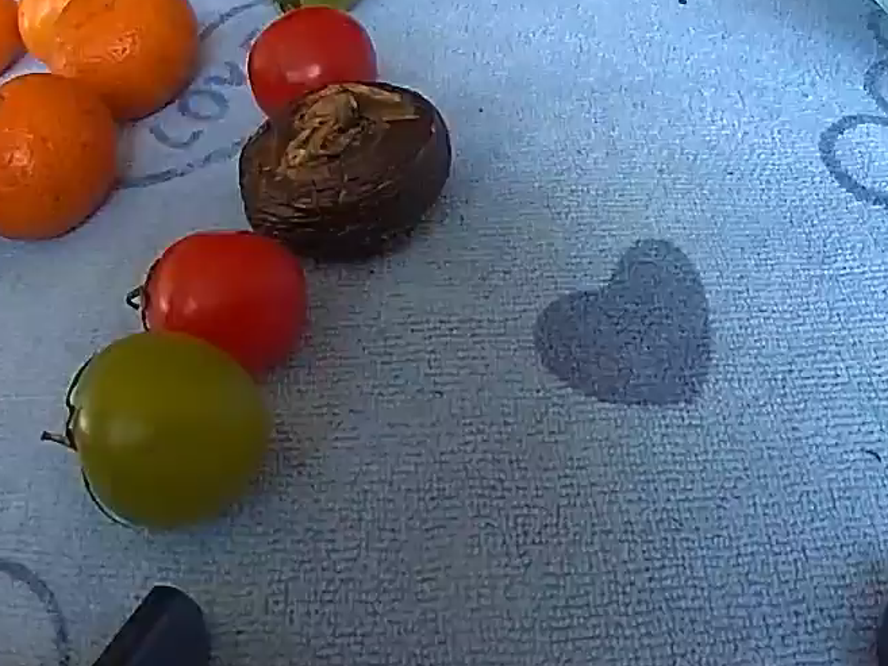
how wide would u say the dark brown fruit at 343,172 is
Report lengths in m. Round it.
0.04 m
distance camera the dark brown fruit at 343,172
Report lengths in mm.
142 mm
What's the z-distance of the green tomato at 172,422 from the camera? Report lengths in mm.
106 mm
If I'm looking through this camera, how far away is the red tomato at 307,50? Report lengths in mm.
163 mm
